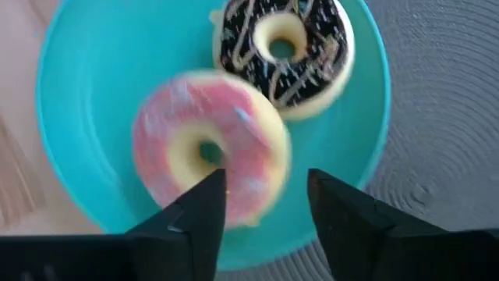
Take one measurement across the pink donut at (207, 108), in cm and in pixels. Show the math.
Actual size ~ 8.2 cm
Edges: (135, 122), (286, 169)
Apparent size = sqrt((286 - 135)**2 + (169 - 122)**2) = 158 px
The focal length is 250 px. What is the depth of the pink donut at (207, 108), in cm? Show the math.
Distance from the camera = focal length * actual size / apparent size = 250 * 8.2 / 158 = 13.0 cm
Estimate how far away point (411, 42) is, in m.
0.174
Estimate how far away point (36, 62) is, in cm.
16.7
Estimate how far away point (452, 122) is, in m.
0.172
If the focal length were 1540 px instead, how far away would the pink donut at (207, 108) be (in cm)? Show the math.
Distance from the camera = focal length * actual size / apparent size = 1540 * 8.2 / 158 = 79.9 cm
